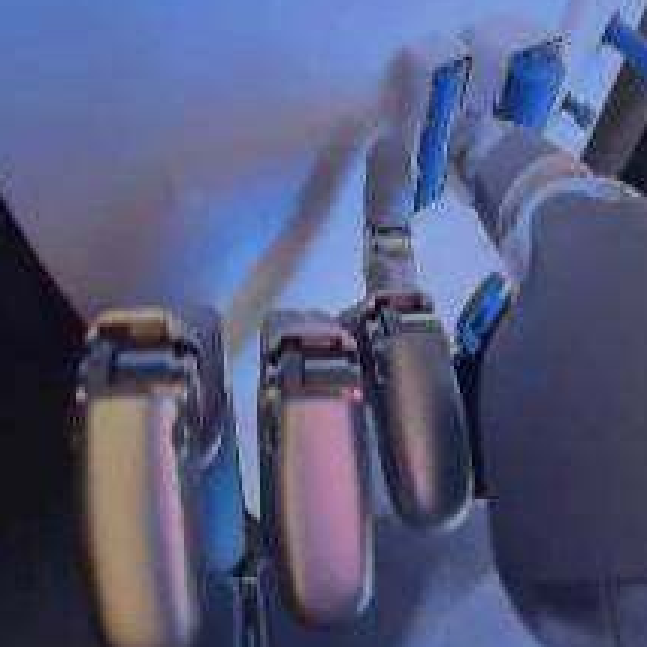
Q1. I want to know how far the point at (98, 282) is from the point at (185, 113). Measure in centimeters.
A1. Roughly 4.1 centimeters.

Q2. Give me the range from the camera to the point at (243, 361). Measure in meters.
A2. Roughly 0.166 meters.

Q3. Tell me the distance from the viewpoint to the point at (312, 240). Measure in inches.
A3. Roughly 6.0 inches.

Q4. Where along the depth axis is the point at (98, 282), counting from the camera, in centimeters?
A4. Roughly 10.3 centimeters.

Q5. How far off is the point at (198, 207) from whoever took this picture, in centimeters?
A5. Roughly 11.1 centimeters.

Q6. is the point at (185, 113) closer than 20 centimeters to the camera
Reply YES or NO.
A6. YES.

